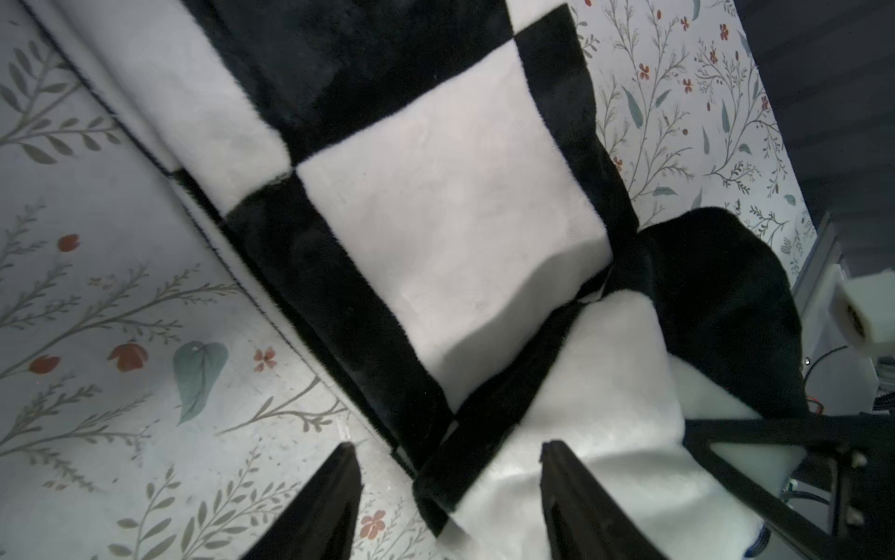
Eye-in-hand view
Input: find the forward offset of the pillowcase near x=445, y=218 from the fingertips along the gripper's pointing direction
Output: 0.111 m
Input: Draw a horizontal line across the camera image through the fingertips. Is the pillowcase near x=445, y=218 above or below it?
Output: above
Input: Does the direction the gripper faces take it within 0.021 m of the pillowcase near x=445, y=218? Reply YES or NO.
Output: NO
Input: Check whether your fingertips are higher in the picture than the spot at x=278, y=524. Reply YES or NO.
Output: YES
